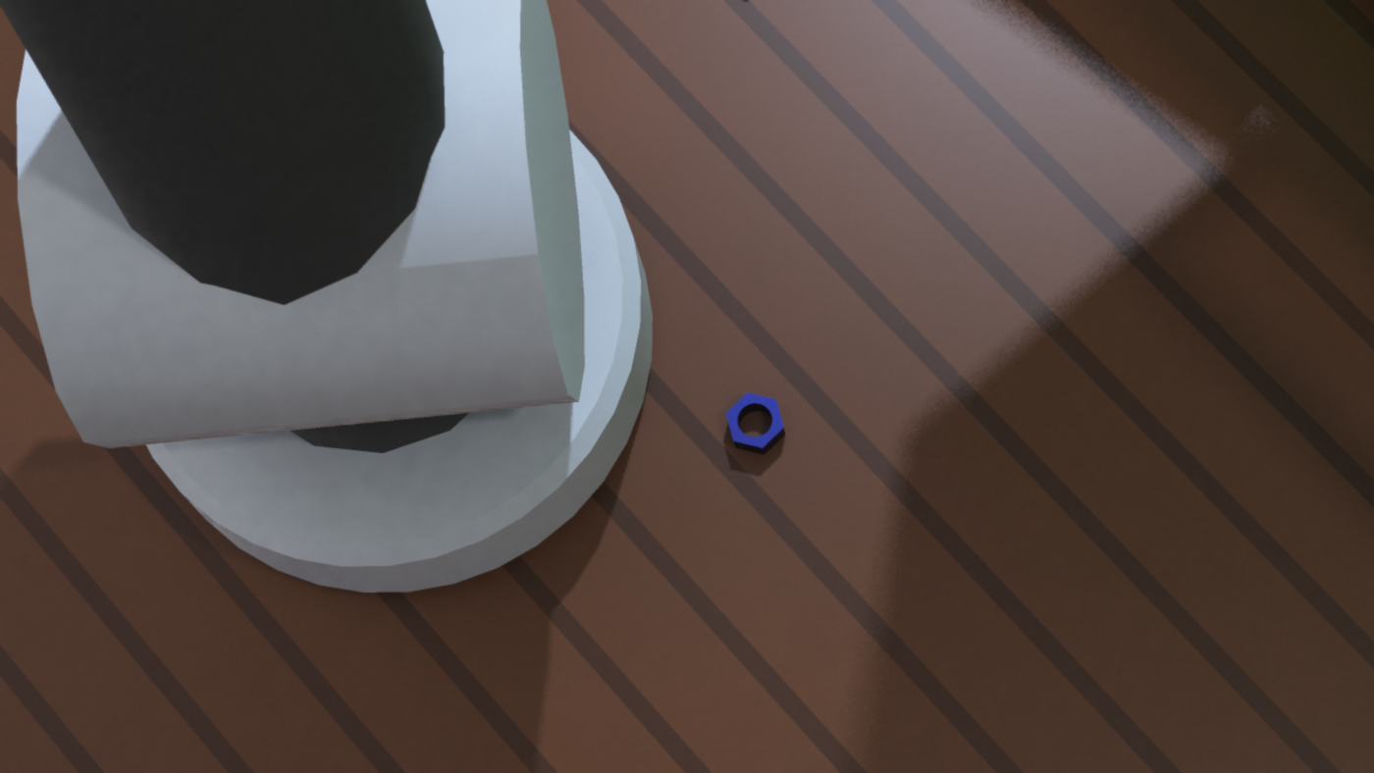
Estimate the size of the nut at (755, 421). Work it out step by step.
Physical span ≈ 1.6 cm
Endpoints: (747, 392), (764, 454)
Span in the image = √((764 - 747)² + (454 - 392)²) = 64 px
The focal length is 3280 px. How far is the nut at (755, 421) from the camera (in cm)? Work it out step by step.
Distance from the camera = focal length · physical span / span in the image = 3280 · 1.6 / 64 = 82.0 cm
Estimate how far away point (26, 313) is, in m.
0.839
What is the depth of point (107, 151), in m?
0.638
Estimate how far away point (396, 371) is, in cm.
69.7
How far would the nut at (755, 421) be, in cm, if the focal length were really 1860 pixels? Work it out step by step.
Distance from the camera = focal length · physical span / span in the image = 1860 · 1.6 / 64 = 46.5 cm
